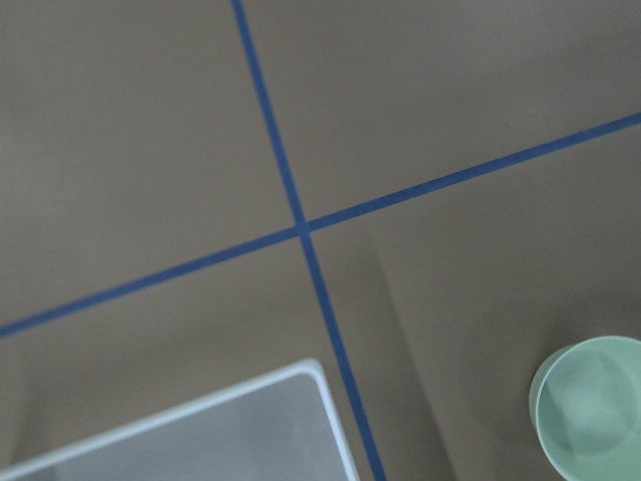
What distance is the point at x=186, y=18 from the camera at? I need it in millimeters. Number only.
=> 440
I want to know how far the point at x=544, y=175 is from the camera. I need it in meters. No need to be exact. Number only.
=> 0.41
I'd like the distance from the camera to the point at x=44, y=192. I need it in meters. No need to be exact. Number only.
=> 0.43
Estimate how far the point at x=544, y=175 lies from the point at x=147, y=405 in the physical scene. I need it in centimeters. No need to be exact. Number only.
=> 41
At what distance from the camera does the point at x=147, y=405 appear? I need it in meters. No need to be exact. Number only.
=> 0.41
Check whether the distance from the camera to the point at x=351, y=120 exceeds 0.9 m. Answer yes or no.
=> No
